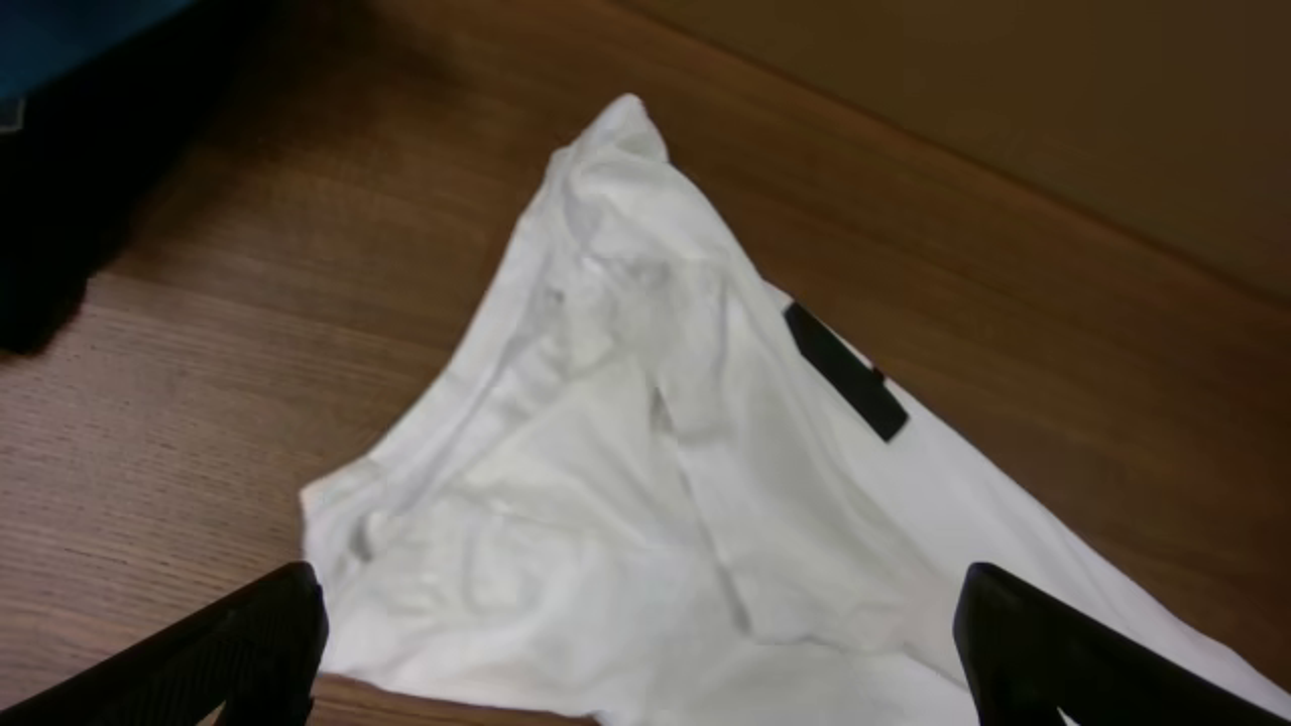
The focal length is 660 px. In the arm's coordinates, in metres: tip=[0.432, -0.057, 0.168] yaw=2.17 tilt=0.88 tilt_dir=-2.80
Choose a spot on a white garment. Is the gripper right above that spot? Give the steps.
White garment: pixel (634, 543)
Where the gripper would land: (504, 614)
Error right in the picture ≈ 0.048 m
Error up in the picture ≈ 0.028 m
Picture right, in the arm's axes = (cos(yaw), sin(yaw)) = (cos(2.17), sin(2.17)) = (-0.564, 0.826)
Picture up, in the arm's axes = (-sin(yaw), cos(yaw)) = (-0.826, -0.564)
Move = error right × picture right + error up × picture up = 0.048 × (-0.564, 0.826) + 0.028 × (-0.826, -0.564) = (-0.050, 0.024) m
Goal = tip + move = (0.432, -0.057) + (-0.050, 0.024) = (0.382, -0.033) m
Distance to move = √((-0.050)² + 0.024²) = 0.055 m
Lined up (within 0.02 m)? 0.055 ≥ 0.02, so no
